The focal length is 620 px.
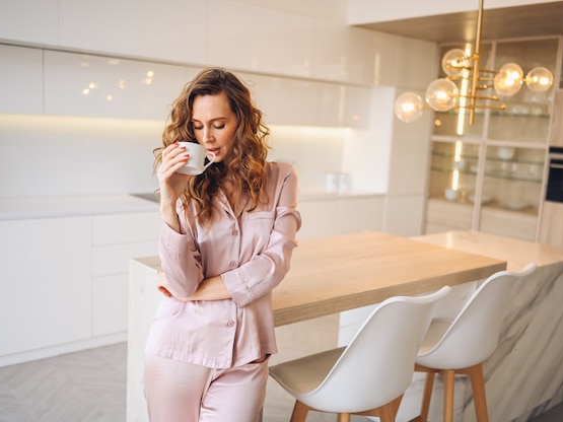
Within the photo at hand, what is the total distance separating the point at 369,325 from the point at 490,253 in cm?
159

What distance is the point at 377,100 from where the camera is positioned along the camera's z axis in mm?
5391

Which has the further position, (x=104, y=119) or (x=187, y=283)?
(x=104, y=119)

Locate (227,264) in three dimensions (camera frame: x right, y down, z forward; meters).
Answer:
(-0.14, 0.14, 1.64)

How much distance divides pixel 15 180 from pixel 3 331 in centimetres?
101

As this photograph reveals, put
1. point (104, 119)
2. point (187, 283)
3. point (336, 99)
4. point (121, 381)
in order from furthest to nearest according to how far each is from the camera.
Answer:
point (336, 99) > point (104, 119) > point (121, 381) > point (187, 283)

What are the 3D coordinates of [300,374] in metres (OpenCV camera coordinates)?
(0.06, 0.54, 2.04)

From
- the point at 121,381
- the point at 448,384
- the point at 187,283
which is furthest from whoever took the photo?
the point at 121,381

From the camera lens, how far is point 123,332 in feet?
12.9

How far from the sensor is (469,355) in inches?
89.2

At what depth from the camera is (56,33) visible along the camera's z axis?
11.4 feet

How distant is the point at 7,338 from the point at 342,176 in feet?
9.83

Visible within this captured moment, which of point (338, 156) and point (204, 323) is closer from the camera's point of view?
point (204, 323)

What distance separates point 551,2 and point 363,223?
2.27m

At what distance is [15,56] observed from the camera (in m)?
3.52

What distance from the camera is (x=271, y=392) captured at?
332cm

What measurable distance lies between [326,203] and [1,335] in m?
2.49

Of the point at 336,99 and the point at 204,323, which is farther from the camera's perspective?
the point at 336,99

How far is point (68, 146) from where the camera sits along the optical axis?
4.15 meters

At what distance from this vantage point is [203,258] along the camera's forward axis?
1639 mm

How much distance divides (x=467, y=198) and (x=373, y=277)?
3.52 metres

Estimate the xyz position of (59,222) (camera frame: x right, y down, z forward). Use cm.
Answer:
(-126, 7, 356)

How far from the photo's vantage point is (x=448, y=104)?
2.85 m
